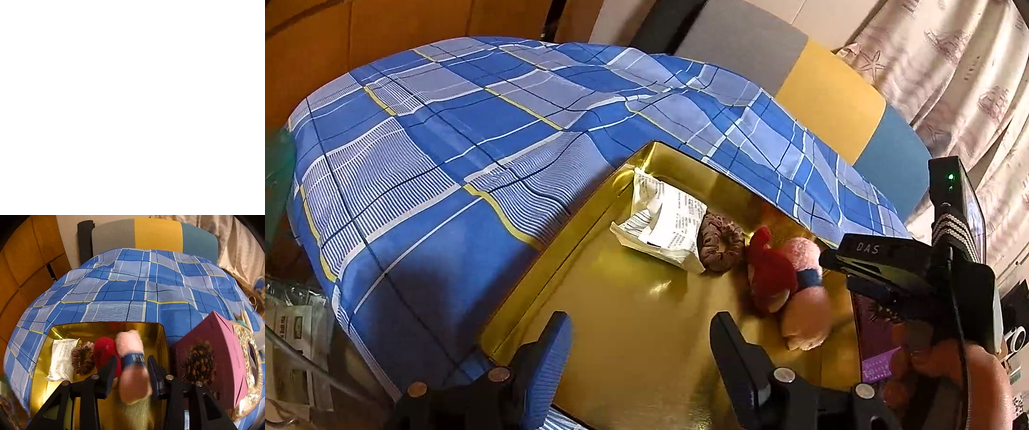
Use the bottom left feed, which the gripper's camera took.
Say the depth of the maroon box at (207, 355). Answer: 8 cm
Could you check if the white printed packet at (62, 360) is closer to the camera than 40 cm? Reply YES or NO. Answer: YES
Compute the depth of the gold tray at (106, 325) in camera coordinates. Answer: 20 cm
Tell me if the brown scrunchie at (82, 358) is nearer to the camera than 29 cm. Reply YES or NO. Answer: YES
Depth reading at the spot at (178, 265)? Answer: 48 cm
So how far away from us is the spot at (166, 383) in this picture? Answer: 7 cm
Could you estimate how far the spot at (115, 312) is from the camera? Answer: 27 cm
